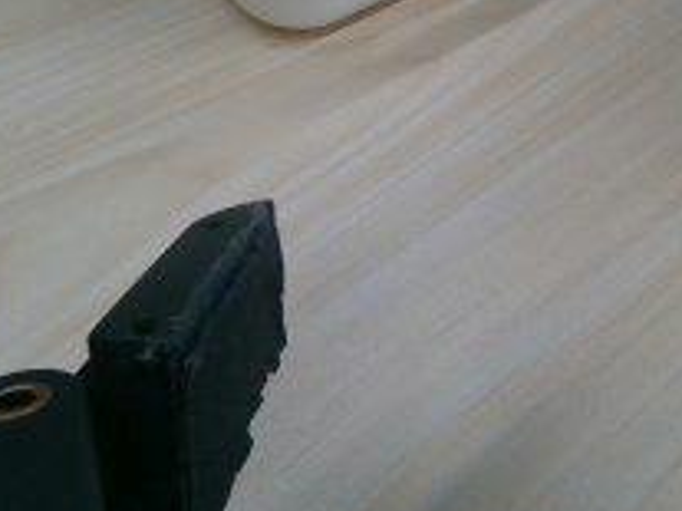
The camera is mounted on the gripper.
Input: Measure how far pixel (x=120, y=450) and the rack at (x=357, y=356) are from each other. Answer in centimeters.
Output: There isn't a rack in this view.
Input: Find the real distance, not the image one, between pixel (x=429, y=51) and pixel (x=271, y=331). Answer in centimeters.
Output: A straight line from pixel (x=429, y=51) to pixel (x=271, y=331) would be 15.7 cm long.
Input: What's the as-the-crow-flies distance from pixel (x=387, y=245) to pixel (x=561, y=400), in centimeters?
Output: The 3D distance between pixel (x=387, y=245) and pixel (x=561, y=400) comes to 5.9 cm.
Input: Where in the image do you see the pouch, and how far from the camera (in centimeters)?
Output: I can't spot any pouch.
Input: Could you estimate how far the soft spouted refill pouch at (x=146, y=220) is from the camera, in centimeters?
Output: I'd need a view that shows the soft spouted refill pouch, and this one doesn't.
